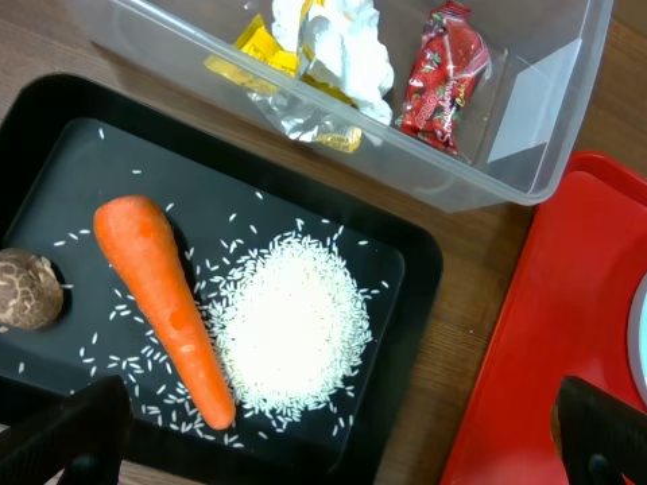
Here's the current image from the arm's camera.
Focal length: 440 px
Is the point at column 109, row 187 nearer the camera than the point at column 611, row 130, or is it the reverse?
Closer: the point at column 109, row 187
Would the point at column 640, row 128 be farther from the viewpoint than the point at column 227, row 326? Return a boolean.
true
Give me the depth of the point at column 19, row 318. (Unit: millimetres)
I'd estimate 247 mm.
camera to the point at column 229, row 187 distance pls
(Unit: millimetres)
Roughly 301 mm.
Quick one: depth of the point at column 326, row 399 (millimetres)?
Close to 298 mm.
